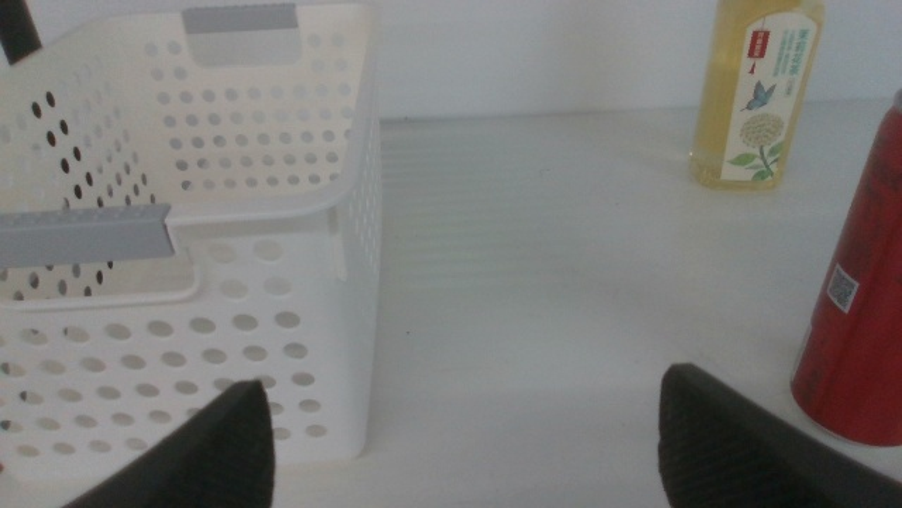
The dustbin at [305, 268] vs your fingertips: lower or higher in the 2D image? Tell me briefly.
The dustbin at [305, 268] is higher in the 2D image.

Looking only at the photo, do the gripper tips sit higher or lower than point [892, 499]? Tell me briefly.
In the photo, the gripper tips appear higher than point [892, 499].

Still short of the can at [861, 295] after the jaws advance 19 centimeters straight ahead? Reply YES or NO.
NO.

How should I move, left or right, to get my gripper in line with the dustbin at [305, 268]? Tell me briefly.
To grasp the dustbin at [305, 268], the jaws have to slide left.

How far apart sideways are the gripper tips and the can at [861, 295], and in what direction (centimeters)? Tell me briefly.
Laterally, the can at [861, 295] lies away from the gripper tips by 15.9 centimeters right.

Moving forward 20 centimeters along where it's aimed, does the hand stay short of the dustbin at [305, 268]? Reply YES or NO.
NO.

